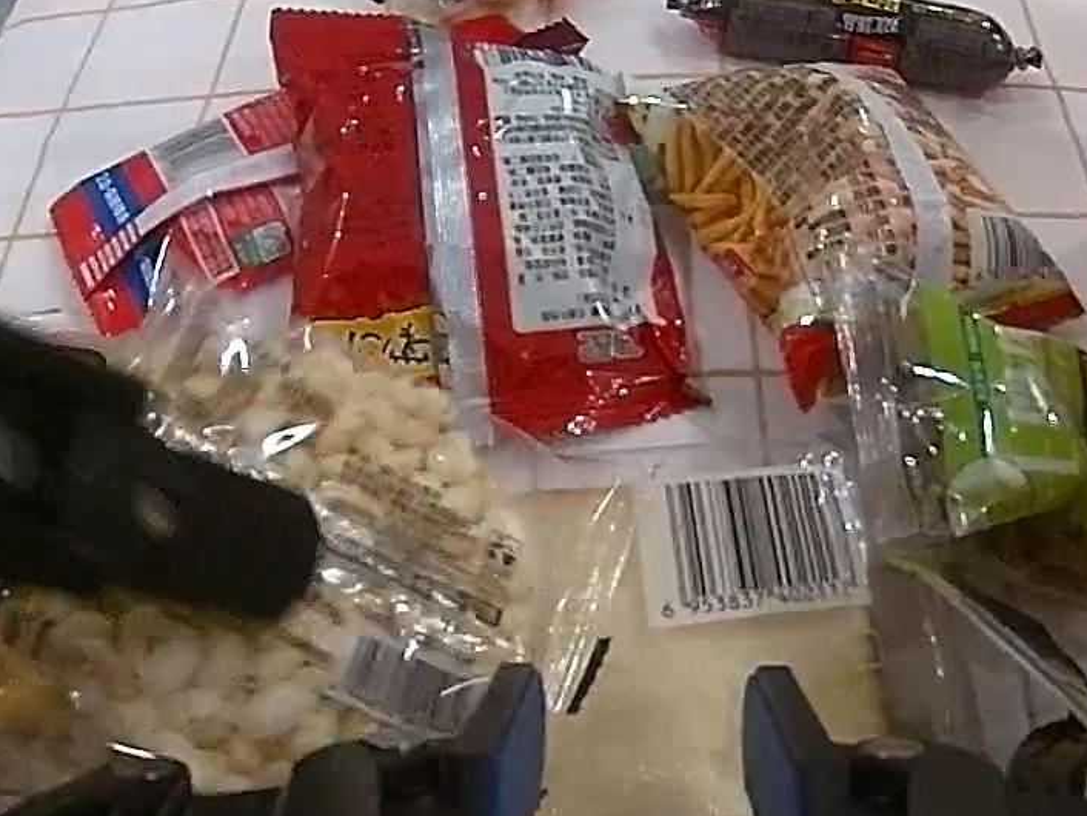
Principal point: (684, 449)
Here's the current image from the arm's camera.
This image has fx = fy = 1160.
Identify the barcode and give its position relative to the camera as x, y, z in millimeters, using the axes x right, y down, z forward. (19, 23, 200)
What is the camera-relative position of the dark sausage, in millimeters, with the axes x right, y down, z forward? (57, -106, 291)
